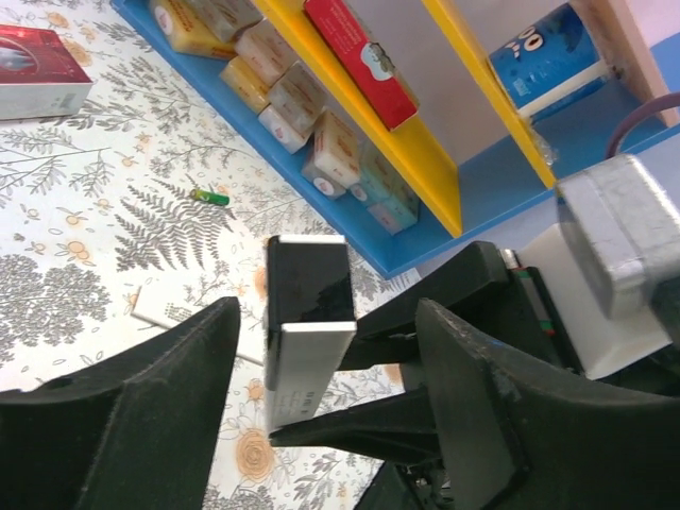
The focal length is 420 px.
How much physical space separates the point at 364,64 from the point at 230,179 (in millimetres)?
215

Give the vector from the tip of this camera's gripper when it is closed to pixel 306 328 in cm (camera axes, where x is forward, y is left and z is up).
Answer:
(-4.7, 0.5, 0.1)

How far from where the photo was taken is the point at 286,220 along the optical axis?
0.536 metres

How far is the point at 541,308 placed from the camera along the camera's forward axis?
6.48 inches

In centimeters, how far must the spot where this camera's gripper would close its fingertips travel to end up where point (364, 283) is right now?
46.4

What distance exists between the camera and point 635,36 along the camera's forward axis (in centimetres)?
39.4

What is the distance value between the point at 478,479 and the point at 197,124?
487 millimetres

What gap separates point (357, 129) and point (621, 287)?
23.42 inches

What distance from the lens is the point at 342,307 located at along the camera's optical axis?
0.107 metres

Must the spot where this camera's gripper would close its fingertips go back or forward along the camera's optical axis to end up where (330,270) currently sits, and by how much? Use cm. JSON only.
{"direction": "back", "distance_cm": 3.7}

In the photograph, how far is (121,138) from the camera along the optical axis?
0.397m

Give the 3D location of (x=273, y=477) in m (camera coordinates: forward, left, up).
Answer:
(0.358, 0.050, -0.189)

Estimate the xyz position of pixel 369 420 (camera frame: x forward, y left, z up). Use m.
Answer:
(0.179, -0.016, -0.069)

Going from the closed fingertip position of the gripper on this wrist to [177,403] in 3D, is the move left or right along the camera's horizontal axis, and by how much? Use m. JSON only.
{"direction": "left", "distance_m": 0.033}

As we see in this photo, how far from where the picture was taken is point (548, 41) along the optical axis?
1.531 feet

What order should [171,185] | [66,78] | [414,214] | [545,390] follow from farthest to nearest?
[414,214] → [171,185] → [66,78] → [545,390]

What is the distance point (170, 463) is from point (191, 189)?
0.384m

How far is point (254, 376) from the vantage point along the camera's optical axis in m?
0.390

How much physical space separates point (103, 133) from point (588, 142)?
21.58 inches

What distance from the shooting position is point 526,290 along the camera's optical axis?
0.166 m

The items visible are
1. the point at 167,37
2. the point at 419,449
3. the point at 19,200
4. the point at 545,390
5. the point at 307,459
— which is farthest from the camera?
the point at 167,37

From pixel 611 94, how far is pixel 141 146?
0.584m

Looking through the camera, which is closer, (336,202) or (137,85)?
(137,85)

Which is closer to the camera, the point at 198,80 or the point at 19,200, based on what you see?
the point at 19,200

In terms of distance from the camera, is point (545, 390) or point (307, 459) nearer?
point (545, 390)

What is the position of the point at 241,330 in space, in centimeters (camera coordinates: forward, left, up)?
(40.3, 8.7, -7.0)

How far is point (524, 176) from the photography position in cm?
56.9
